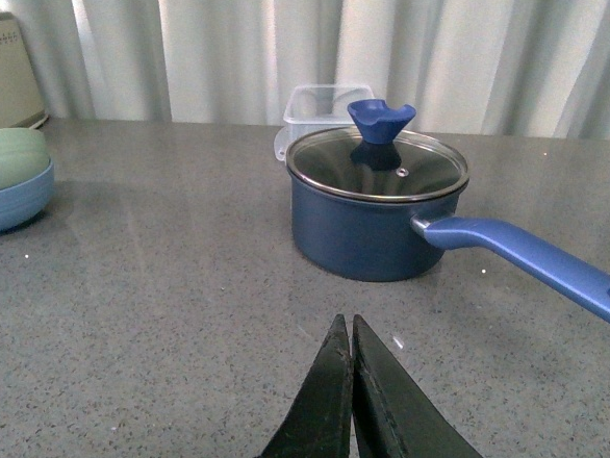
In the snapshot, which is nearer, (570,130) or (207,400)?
(207,400)

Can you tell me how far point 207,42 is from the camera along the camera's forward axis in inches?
27.59

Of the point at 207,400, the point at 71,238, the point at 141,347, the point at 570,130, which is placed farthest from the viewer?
the point at 570,130

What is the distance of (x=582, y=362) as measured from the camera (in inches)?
11.67

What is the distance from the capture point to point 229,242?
42.5 cm

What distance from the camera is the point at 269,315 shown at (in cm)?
33.4

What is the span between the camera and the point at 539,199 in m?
0.527

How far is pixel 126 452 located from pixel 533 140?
2.462 ft

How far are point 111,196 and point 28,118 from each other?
1.144 feet

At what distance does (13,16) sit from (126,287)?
2.018ft

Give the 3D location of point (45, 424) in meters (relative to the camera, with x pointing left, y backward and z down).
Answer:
(0.160, -0.250, 0.120)

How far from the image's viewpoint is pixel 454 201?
350 mm

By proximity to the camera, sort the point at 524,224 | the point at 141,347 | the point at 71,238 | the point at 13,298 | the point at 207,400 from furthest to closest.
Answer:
1. the point at 524,224
2. the point at 71,238
3. the point at 13,298
4. the point at 141,347
5. the point at 207,400

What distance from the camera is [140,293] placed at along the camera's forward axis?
35.6 cm

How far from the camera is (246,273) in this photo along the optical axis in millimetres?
380

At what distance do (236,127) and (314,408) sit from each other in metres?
0.724

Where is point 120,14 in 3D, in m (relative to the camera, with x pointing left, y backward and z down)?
(0.306, -0.683, -0.356)

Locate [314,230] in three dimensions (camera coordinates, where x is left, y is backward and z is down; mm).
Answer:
(-9, -369, 1)

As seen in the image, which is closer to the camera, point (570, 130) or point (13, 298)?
point (13, 298)

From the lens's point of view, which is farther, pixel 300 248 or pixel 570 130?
pixel 570 130

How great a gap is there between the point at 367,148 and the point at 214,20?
0.461 m

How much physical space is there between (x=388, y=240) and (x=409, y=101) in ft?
1.555

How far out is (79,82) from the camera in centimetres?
75.9
